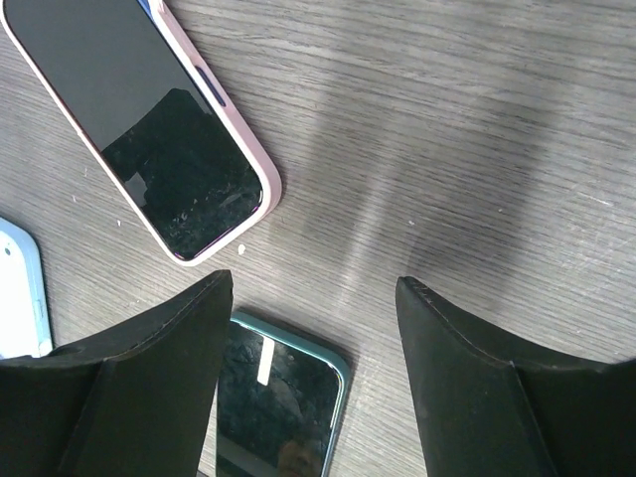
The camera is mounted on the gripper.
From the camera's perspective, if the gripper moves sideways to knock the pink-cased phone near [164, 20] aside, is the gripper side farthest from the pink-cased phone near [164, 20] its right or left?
right

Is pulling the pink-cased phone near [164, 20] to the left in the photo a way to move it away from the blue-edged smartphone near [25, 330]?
no

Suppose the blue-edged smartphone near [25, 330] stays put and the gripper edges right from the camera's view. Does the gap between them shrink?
no

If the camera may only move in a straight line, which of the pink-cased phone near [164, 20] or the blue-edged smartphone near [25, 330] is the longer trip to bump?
the blue-edged smartphone

